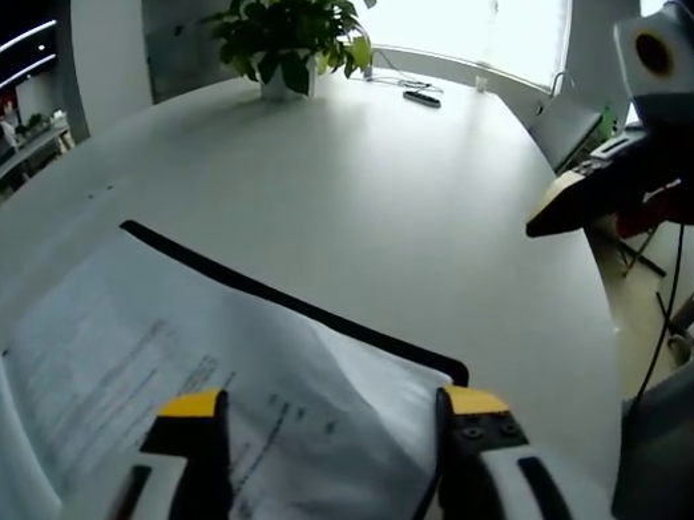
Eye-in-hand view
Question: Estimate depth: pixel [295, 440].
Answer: 10.1 centimetres

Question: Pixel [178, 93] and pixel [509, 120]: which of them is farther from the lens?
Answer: pixel [178, 93]

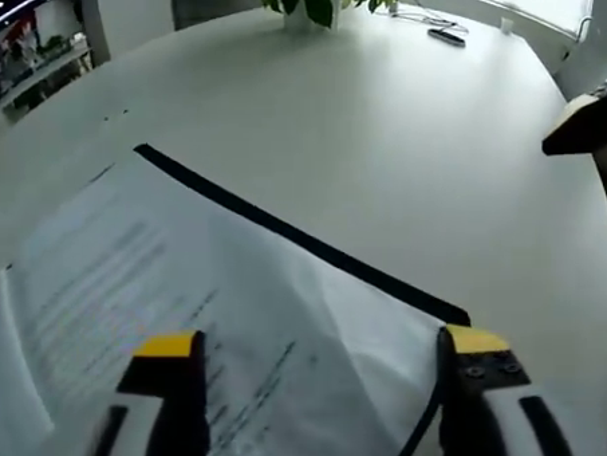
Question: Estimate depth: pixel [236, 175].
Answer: 21.4 centimetres

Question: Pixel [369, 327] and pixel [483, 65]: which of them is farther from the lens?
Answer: pixel [483, 65]

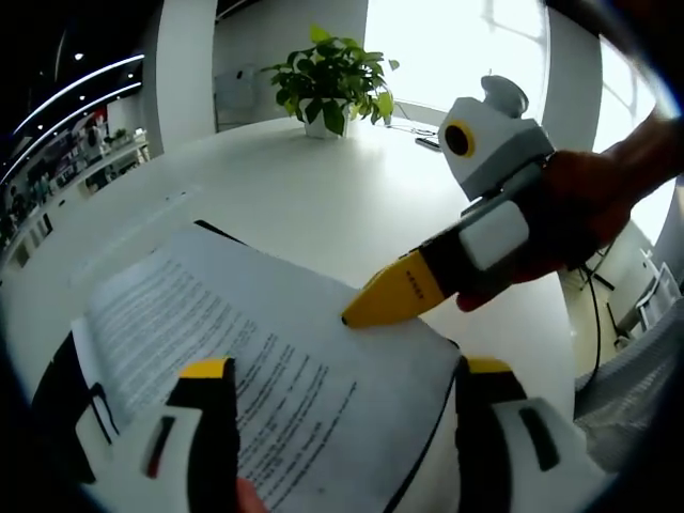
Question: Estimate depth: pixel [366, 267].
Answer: 20.5 centimetres

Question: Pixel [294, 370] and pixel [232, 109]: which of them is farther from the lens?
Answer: pixel [232, 109]

